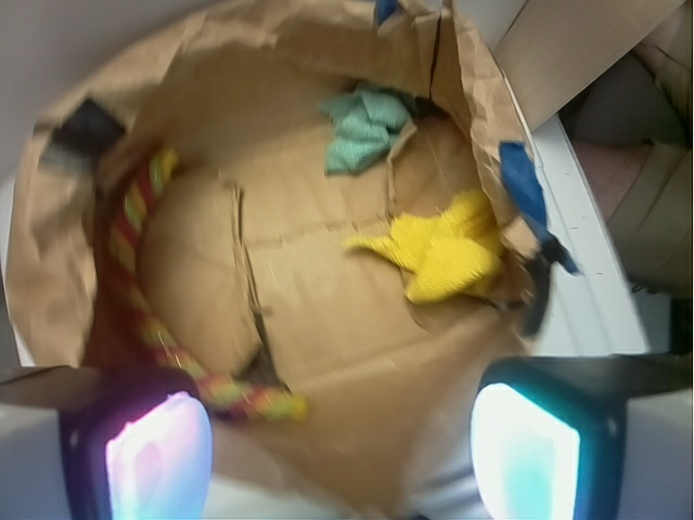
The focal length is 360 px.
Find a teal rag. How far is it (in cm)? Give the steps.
Position in the image: (364, 127)
Opposite edges: (363, 87), (370, 166)
Size in pixels = √((370 - 363)² + (166 - 87)²) = 79 px
True size ≈ 5.3 cm
Distance = focal length × true size / size in pixels = 360 × 5.3 / 79 = 24.2 cm
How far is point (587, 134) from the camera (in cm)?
40.7
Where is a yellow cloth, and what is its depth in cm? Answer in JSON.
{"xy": [447, 254], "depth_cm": 19.8}
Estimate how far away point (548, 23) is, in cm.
22.1
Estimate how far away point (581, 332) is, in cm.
25.5
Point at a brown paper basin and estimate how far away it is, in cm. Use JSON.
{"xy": [324, 324], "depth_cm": 24.0}
